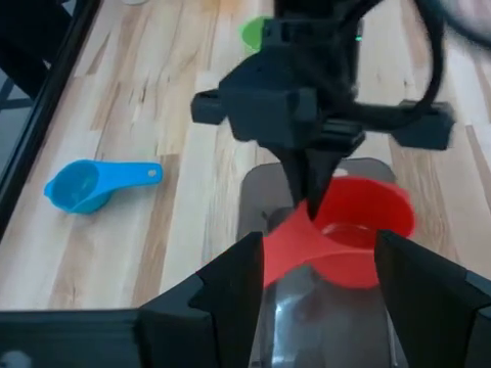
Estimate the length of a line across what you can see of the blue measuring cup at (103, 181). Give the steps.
Physical size ≈ 5.3 cm
Opposite edges: (103, 162), (103, 204)
Apparent size = 204 − 162 = 42 px
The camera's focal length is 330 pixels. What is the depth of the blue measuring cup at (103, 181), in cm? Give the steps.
Depth = focal length × physical size ÷ apparent size = 330 × 5.3 ÷ 42 = 41.6 cm
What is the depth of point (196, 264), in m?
0.365
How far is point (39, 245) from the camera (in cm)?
40.4
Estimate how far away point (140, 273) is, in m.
0.369
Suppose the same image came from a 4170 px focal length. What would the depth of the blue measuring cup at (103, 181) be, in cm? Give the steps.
Depth = focal length × physical size ÷ apparent size = 4170 × 5.3 ÷ 42 = 526.2 cm
